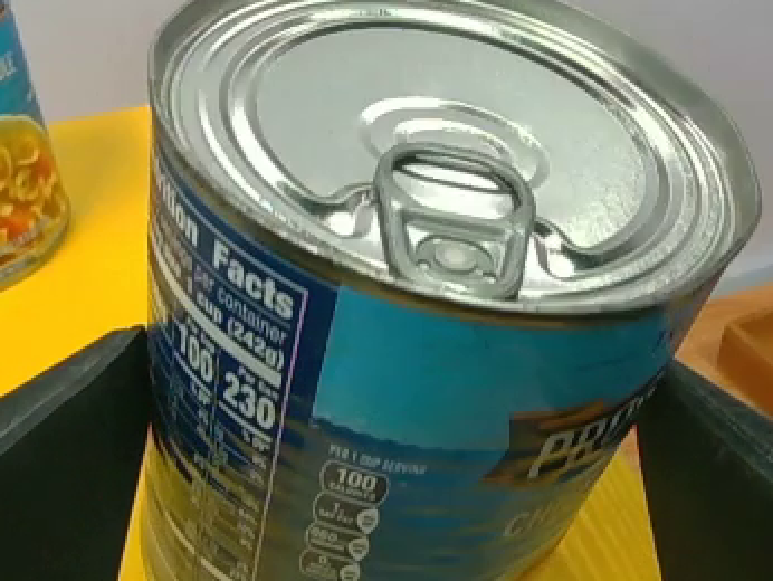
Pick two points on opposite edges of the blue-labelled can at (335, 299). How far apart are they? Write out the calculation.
Physical size ≈ 7.1 cm
Opposite edges: (154, 188), (604, 463)
Size in pixels = sqrt((604 - 154)^2 + (463 - 188)^2) = 527 px
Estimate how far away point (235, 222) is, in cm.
9.4
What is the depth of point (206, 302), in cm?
10.2
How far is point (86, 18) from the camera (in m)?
0.518
